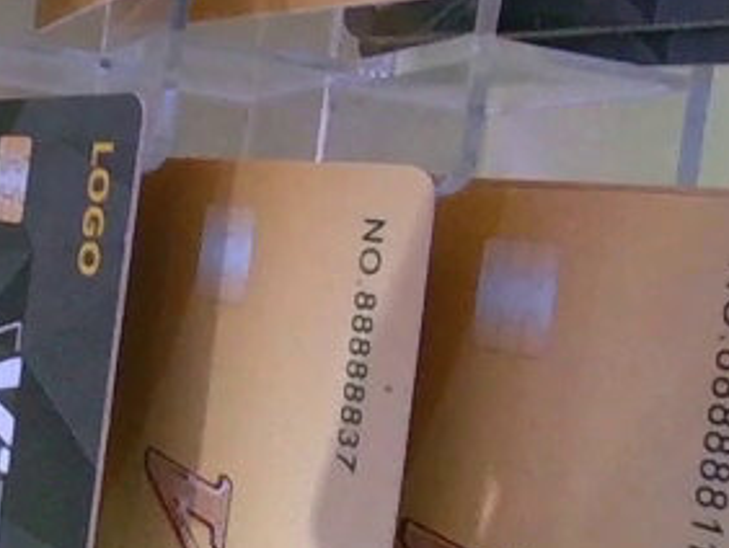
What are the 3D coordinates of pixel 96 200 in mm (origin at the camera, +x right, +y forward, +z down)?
(-30, 111, -8)

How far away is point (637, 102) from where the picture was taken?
205mm

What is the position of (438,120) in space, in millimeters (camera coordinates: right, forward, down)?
(7, 102, -15)

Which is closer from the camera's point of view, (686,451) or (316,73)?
(686,451)

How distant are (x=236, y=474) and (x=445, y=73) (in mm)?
50

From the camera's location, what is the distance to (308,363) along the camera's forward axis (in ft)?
0.357

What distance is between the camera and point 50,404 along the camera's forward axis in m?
0.114

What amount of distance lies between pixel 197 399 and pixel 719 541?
0.059 m

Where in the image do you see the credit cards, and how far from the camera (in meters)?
[694, 432], 0.088 meters

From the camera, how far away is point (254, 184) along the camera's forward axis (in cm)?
11.6

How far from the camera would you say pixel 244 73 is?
11.9 centimetres

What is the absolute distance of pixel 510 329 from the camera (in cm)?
9.9

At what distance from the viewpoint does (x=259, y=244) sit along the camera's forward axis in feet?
0.376

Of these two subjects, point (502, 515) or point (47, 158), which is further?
point (47, 158)

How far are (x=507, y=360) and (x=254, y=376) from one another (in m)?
0.030

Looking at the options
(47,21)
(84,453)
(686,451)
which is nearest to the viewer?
(686,451)

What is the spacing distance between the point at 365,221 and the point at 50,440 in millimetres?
45

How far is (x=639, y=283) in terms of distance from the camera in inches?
3.64
